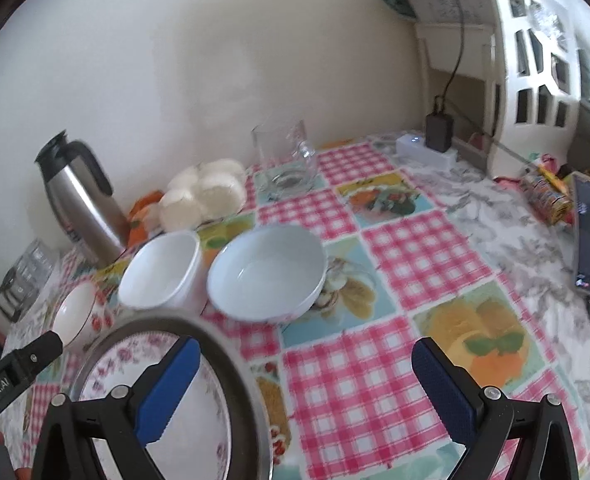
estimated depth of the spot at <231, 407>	0.140 m.
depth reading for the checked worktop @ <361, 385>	0.182 m.
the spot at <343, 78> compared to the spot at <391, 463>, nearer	The spot at <391, 463>.
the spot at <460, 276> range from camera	0.231 m.
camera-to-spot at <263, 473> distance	0.100 m.
